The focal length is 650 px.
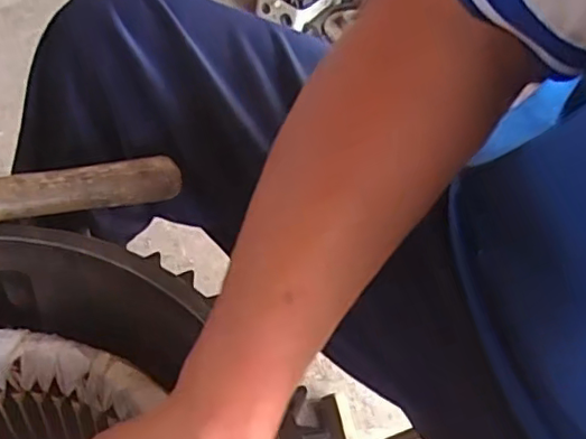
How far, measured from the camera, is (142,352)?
0.412 m

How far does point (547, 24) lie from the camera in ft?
0.948

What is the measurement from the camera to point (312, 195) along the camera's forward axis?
300mm

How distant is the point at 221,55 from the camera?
0.446m

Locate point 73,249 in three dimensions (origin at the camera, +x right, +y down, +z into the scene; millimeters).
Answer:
(-132, 18, 375)

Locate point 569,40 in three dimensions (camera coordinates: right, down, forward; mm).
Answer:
(109, -71, 291)

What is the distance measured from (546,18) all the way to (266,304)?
160mm

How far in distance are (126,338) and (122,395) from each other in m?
0.037

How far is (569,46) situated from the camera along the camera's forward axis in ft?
0.973

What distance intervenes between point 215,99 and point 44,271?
16.3 cm

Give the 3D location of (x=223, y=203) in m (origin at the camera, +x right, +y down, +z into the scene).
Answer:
(-0.055, -0.012, 0.498)

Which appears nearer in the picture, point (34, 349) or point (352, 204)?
point (352, 204)

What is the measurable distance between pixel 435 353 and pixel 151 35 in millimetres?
275

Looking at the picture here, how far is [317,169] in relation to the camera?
30.4 cm

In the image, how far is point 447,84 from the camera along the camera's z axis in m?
0.309

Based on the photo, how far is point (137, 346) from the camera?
410 millimetres

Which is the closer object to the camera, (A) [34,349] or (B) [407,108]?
(B) [407,108]

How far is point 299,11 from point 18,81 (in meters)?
0.498

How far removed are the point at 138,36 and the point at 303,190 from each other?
0.203 meters

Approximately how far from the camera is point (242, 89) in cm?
44.8
